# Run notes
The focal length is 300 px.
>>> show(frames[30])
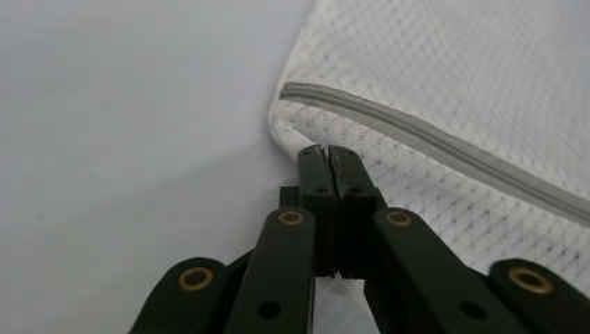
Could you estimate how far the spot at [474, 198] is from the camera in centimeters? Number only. 14.4
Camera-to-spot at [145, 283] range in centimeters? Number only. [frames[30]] 9.4
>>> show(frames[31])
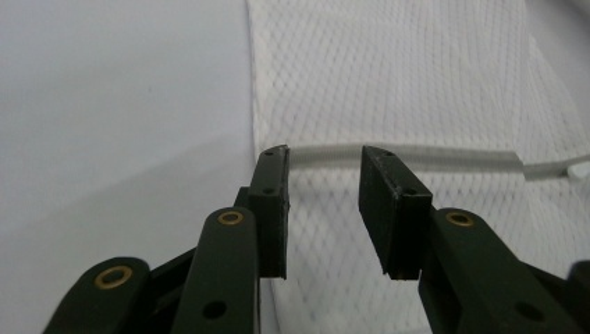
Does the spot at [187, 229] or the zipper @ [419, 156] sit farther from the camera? zipper @ [419, 156]
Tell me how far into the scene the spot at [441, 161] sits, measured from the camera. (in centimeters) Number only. 18.6
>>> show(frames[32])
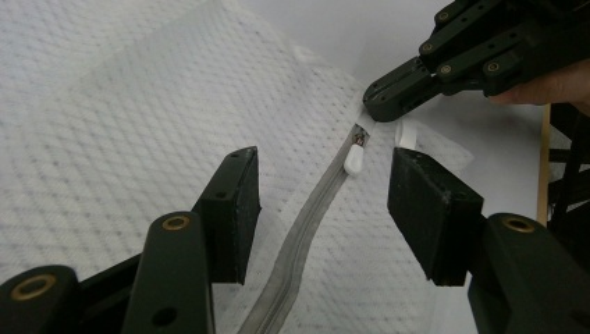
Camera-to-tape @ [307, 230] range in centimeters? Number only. 15.0
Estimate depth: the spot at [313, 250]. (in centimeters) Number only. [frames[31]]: 13.2
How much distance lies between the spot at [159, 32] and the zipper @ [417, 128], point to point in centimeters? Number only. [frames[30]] 12.8
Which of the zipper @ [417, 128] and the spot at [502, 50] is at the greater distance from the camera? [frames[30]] spot at [502, 50]
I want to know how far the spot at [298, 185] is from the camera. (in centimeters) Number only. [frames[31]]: 14.6
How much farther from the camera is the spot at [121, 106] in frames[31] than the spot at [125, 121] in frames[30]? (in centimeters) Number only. 3.0
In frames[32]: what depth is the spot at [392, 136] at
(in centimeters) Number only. 19.5
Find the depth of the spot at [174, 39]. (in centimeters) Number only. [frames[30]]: 12.4
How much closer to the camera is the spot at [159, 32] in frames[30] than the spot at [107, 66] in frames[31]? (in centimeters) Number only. 2.1
